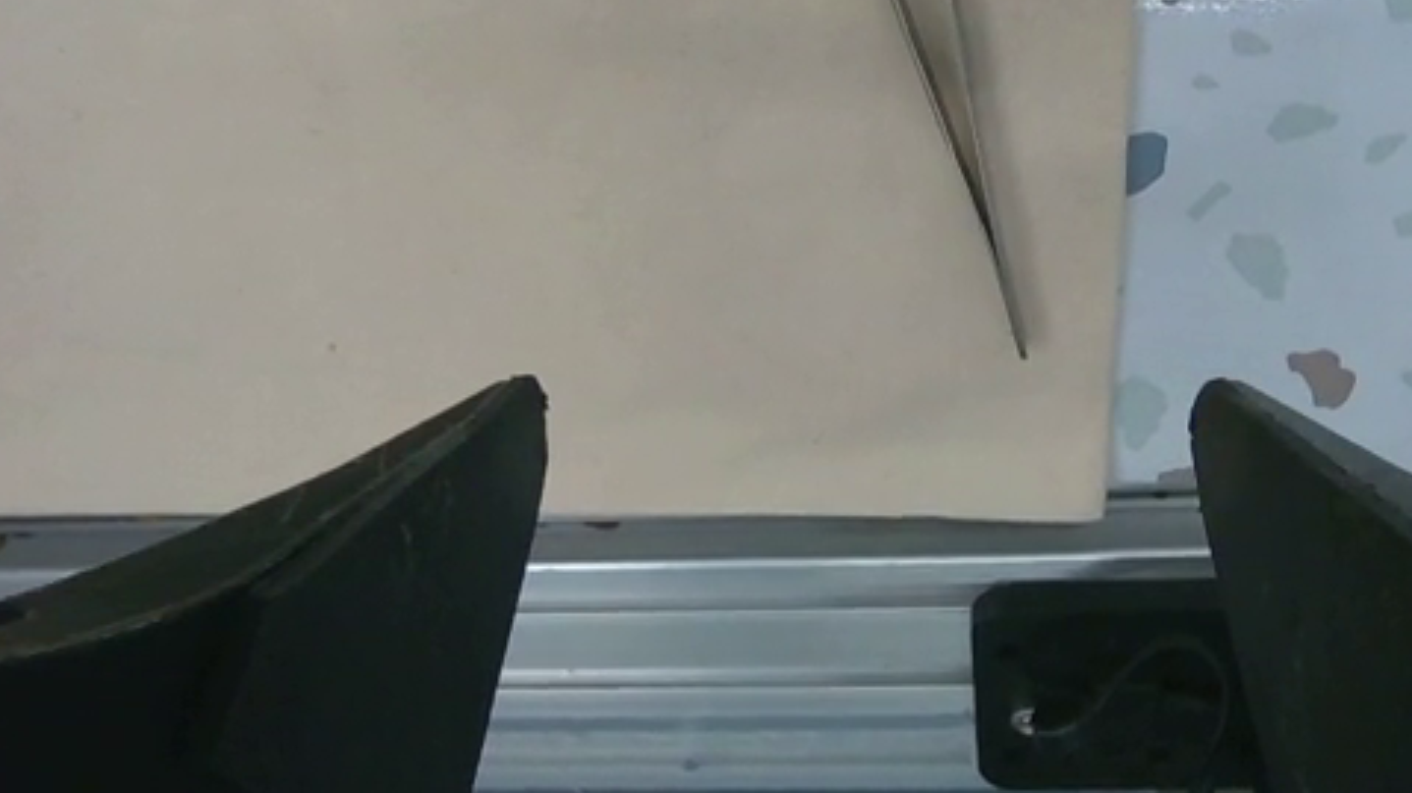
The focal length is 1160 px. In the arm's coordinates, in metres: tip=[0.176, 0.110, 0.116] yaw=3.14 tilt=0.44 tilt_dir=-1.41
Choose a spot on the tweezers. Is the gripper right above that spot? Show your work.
Tweezers: pixel (991, 231)
Where the gripper would land: (910, 139)
Error right in the picture ≈ 0.018 m
Error up in the picture ≈ -0.020 m
Picture right, in the arm's axes = (cos(yaw), sin(yaw)) = (cos(3.14), sin(3.14)) = (-1.000, 0.002)
Picture up, in the arm's axes = (-sin(yaw), cos(yaw)) = (-0.002, -1.000)
Move = error right · picture right + error up · picture up = 0.018 · (-1.000, 0.002) + (-0.020) · (-0.002, -1.000) = (-0.018, 0.020) m
New position = tip + move = (0.176, 0.110) + (-0.018, 0.020) = (0.158, 0.130) m
Distance to move = √((-0.018)² + 0.020²) = 0.027 m
Lined up (within 0.02 m)? 0.027 ≥ 0.02, so no
